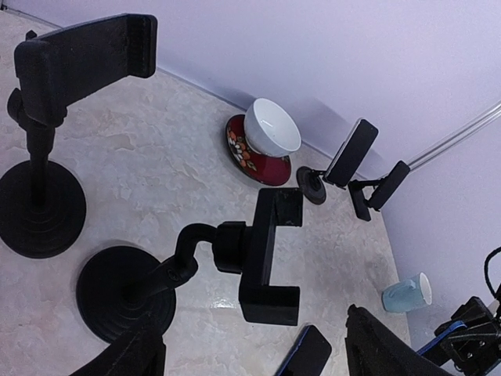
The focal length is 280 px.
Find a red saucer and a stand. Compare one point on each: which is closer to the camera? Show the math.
Red saucer: pixel (268, 170), depth ≈ 51.9 cm
Stand: pixel (124, 283), depth ≈ 25.6 cm
Depths: 25.6 < 51.9
Closer to the camera: stand
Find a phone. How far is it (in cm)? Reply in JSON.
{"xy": [307, 358], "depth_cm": 36.4}
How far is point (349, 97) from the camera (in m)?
0.597
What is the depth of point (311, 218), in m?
0.554
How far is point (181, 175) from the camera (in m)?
0.395
